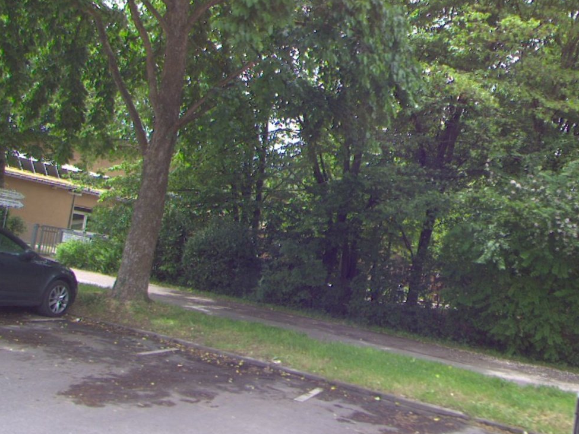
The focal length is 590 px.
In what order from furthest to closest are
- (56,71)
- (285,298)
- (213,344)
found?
1. (285,298)
2. (56,71)
3. (213,344)

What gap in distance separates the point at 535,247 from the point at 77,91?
1174cm

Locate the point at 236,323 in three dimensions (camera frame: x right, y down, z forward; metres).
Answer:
(-1.02, 2.01, 11.56)

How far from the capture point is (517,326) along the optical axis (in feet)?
41.3

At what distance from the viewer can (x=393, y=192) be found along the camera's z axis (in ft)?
53.6

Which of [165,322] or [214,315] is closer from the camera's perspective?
[165,322]

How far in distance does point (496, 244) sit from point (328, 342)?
4.68m

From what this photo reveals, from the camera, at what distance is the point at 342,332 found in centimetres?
1297

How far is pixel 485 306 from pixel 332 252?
8.61 metres

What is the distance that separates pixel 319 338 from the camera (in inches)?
440

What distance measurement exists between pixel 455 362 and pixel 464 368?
0.94 metres

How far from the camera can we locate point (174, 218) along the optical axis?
20.2 m

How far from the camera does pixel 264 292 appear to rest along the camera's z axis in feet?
58.4

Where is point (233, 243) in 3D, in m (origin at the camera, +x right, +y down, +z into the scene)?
(-1.71, 0.80, 18.58)

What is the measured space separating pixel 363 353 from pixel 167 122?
5.71 metres

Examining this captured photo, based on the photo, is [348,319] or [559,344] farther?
[348,319]

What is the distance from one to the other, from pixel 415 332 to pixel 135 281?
23.9 feet

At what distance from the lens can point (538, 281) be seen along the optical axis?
12.4 m

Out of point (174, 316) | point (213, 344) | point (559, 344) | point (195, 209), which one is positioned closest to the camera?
point (213, 344)

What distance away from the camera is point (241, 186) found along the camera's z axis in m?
26.1

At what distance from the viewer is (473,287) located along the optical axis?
13.5 metres

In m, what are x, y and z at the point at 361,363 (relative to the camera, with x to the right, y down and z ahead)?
(1.09, 2.12, 8.66)

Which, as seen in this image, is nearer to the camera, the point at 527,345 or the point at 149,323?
the point at 149,323
